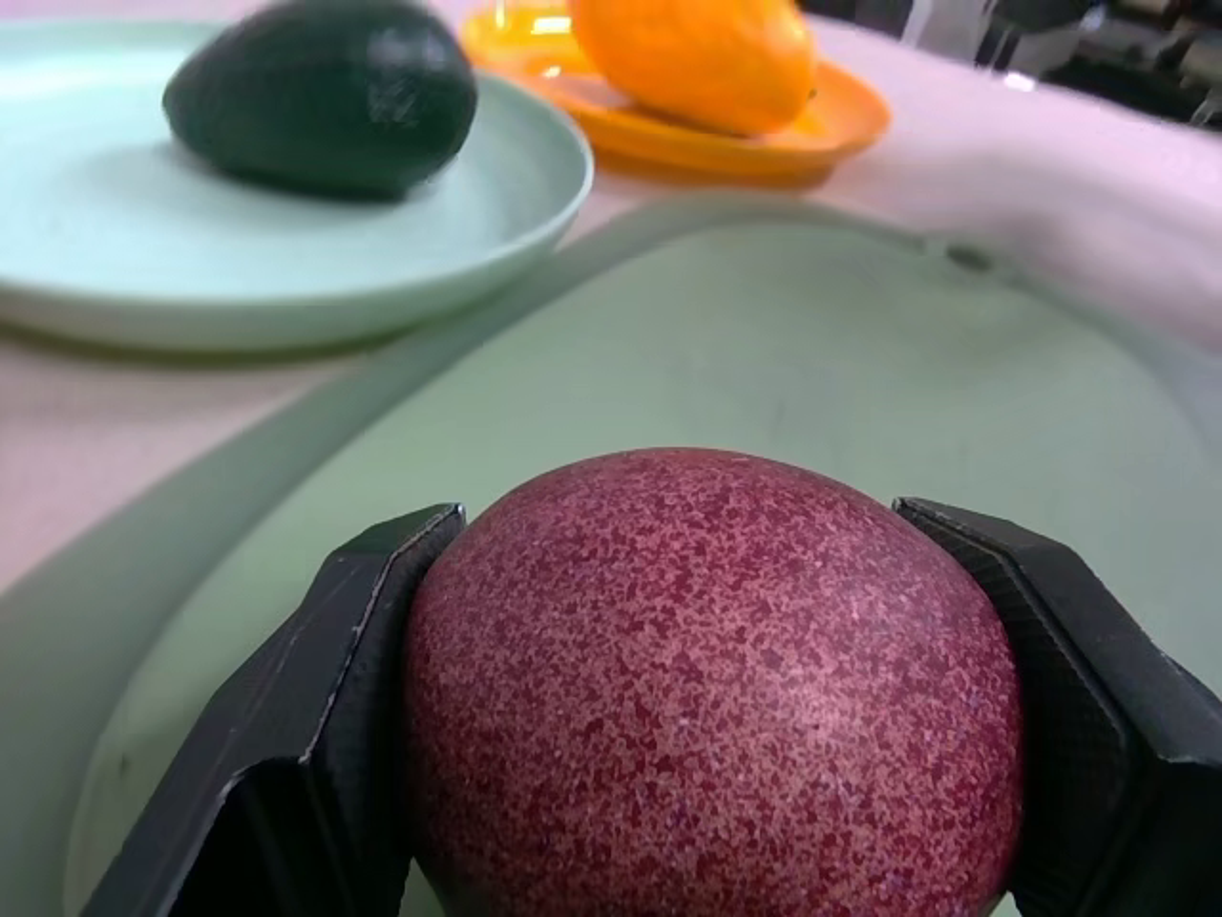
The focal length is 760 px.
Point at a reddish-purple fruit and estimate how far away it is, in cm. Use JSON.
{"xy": [711, 688], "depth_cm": 5.9}
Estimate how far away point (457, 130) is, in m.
0.22
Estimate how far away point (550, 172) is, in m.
0.24
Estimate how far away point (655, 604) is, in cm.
6.3
